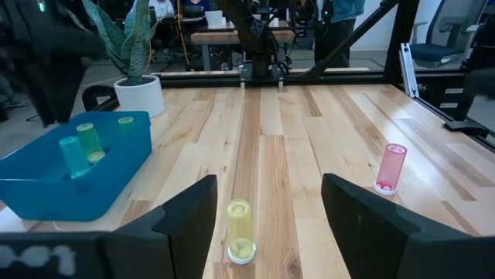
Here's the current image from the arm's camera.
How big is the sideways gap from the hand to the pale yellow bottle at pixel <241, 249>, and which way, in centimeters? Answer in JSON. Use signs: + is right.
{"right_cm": -1.8}
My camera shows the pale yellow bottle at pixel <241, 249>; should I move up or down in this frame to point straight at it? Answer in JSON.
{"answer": "down"}
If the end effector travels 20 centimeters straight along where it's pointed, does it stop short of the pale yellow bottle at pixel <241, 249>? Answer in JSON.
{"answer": false}
